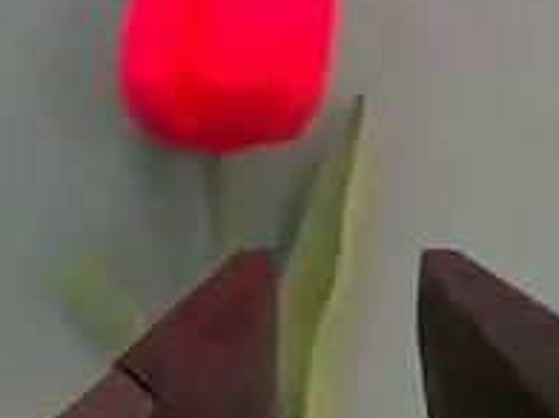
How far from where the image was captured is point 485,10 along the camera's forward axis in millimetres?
181

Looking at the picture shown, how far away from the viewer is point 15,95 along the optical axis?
0.151m

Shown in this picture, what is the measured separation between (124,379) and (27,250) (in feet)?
0.289

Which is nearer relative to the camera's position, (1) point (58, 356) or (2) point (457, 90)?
(1) point (58, 356)

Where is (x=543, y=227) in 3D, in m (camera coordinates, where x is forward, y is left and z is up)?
(0.193, -0.054, -0.004)

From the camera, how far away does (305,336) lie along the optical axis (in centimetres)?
17.0

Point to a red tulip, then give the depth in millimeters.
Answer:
[230, 1], 129 millimeters

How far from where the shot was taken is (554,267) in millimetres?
195

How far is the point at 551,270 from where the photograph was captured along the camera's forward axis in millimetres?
195

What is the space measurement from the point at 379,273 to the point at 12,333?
69 mm

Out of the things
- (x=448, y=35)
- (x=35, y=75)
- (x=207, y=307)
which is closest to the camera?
(x=207, y=307)

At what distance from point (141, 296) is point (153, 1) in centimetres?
5.6

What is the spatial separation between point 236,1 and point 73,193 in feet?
0.157

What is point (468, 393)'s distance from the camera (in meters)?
0.088

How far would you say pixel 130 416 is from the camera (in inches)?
2.64

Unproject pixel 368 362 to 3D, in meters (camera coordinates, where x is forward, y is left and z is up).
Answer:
(0.182, -0.017, -0.029)

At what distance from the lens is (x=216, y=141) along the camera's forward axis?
0.459 ft

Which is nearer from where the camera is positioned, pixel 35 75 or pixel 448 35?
pixel 35 75
